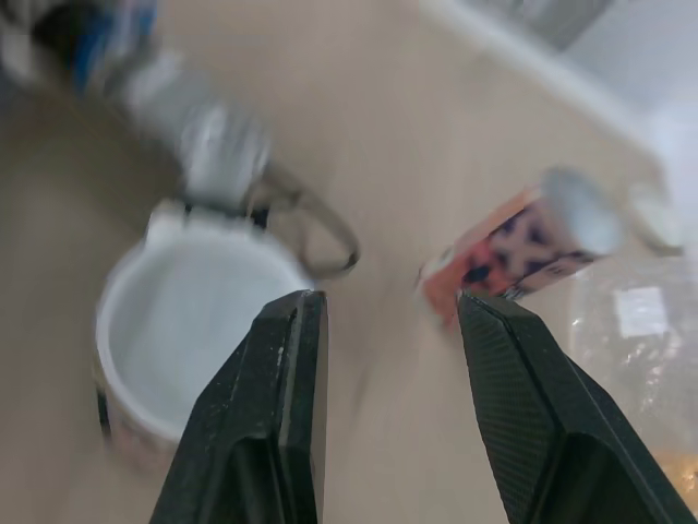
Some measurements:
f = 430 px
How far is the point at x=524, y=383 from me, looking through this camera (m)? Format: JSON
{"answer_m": 0.067}
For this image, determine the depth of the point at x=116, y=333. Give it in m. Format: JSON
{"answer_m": 0.128}
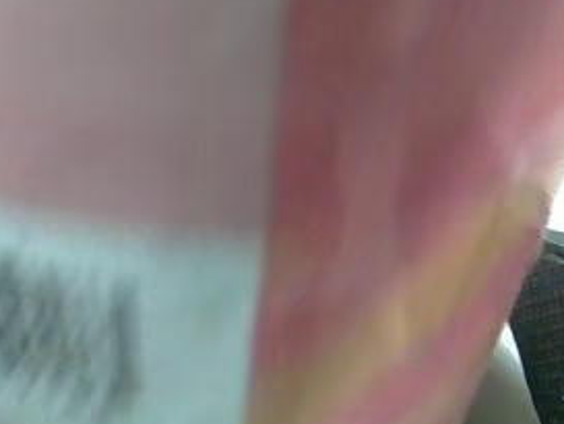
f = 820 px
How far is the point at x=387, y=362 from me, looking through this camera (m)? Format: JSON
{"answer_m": 0.064}
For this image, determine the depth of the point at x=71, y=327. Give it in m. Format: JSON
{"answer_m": 0.055}
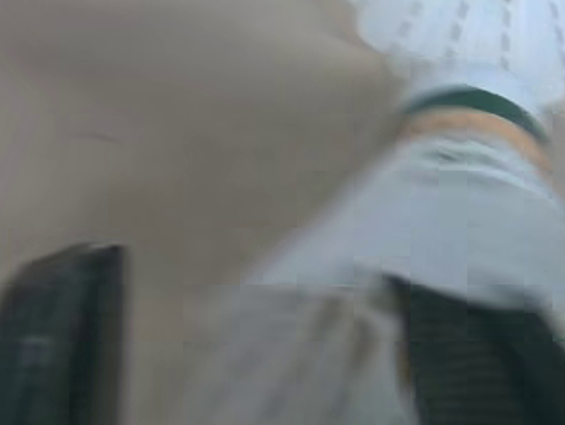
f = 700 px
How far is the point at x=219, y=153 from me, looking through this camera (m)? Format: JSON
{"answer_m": 0.134}
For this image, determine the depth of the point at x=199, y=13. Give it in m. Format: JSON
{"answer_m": 0.158}
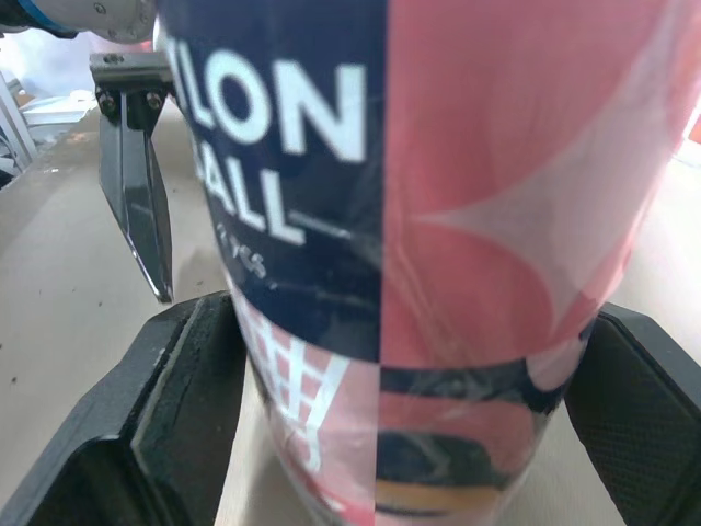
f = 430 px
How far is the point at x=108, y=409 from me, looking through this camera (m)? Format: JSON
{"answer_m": 0.056}
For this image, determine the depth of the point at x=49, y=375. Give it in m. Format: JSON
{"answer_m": 0.112}
